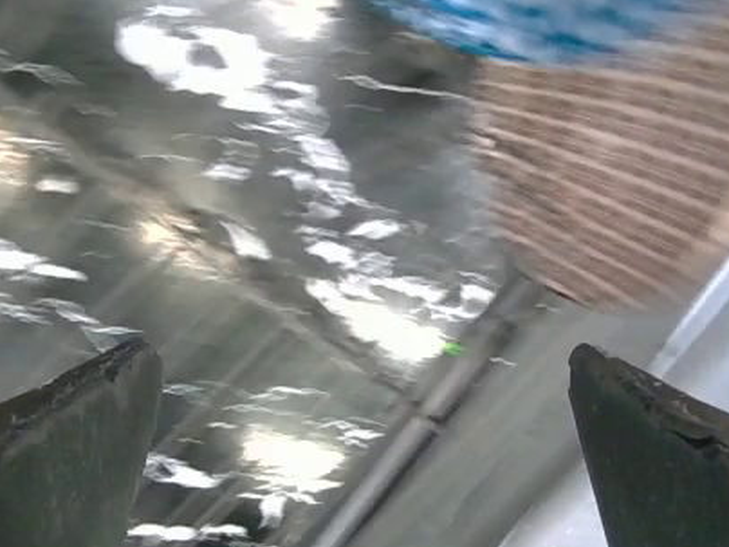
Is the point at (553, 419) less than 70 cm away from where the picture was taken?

Yes.

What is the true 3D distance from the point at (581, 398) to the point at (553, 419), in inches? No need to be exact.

Around 12 in.

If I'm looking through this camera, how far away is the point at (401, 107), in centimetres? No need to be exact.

Around 27 cm.

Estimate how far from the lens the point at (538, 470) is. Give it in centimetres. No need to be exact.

Around 44 cm.

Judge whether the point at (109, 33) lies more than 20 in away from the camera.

No.

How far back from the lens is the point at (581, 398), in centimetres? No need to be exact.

Around 14 cm.

